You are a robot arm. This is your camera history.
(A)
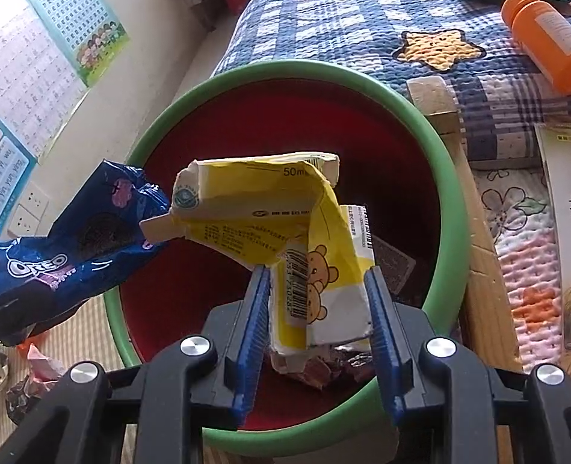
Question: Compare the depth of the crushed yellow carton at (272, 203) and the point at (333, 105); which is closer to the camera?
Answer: crushed yellow carton at (272, 203)

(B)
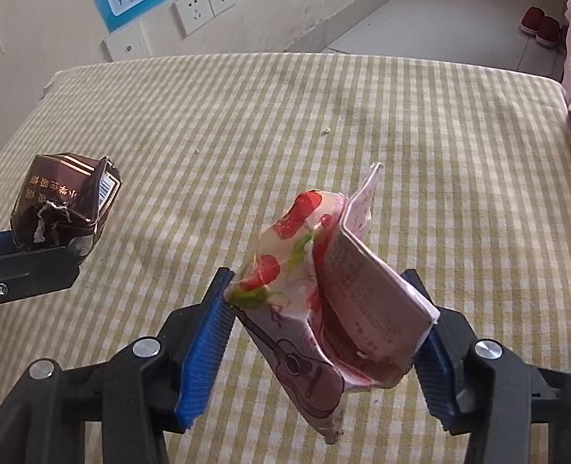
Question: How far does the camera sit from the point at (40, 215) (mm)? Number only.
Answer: 140

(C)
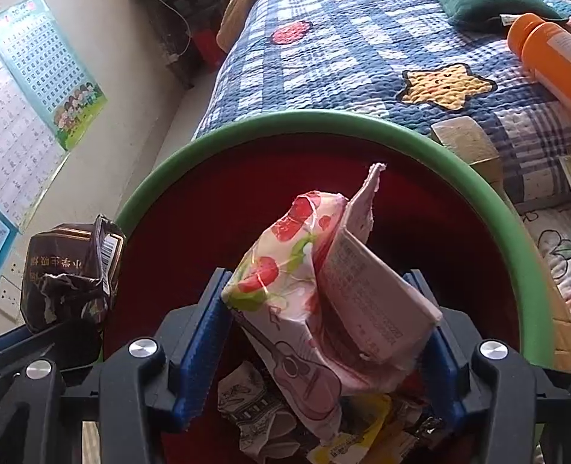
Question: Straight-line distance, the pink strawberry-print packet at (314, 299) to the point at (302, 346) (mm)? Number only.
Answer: 12

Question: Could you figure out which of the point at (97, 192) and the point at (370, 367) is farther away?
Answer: point at (97, 192)

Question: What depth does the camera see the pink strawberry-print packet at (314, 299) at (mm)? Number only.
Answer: 93

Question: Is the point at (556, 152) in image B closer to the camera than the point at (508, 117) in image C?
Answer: Yep.

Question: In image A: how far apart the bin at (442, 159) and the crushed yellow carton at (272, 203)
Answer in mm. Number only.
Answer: 91

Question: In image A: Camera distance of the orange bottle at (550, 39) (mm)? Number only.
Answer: 239

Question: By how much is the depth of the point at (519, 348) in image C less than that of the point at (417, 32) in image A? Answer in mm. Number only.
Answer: 252

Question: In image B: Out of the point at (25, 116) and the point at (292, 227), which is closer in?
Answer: point at (292, 227)

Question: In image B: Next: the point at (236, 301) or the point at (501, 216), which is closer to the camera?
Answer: point at (236, 301)

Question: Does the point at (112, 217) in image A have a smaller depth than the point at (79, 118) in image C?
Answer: Yep.

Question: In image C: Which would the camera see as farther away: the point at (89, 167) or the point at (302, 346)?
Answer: point at (89, 167)

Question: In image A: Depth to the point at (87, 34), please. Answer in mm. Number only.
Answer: 1140

